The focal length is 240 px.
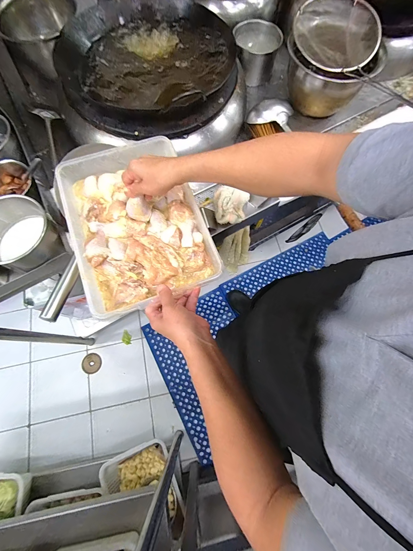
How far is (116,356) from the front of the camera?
1261 mm

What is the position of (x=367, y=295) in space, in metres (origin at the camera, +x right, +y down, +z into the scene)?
(0.146, 0.018, 0.213)

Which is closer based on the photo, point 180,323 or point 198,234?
point 180,323

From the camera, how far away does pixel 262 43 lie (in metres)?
0.761

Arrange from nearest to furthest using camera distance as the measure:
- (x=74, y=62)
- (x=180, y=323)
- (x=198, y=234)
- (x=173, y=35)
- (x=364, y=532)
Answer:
1. (x=364, y=532)
2. (x=180, y=323)
3. (x=198, y=234)
4. (x=74, y=62)
5. (x=173, y=35)

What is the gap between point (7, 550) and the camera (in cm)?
64.1

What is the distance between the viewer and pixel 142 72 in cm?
61.6

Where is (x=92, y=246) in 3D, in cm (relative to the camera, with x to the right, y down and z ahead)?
(-23.0, -5.8, 47.2)

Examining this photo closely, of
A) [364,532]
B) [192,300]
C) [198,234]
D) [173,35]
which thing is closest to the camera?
[364,532]

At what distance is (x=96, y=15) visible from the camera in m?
0.639

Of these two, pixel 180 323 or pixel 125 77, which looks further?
pixel 125 77

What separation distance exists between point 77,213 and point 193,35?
60.0 centimetres

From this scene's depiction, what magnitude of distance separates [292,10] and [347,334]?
118.2cm

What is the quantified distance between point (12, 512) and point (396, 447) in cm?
131.2

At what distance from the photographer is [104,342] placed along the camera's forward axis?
1.282 meters

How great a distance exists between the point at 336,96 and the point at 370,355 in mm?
792

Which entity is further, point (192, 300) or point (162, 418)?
point (162, 418)

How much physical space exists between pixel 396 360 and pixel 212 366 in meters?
0.241

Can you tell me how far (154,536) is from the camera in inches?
19.01

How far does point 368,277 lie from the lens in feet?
0.732

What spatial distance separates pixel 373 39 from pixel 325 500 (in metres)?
1.040

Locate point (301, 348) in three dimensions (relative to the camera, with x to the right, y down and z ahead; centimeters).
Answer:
(8.9, 6.9, 22.0)

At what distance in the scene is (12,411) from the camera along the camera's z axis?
3.855ft
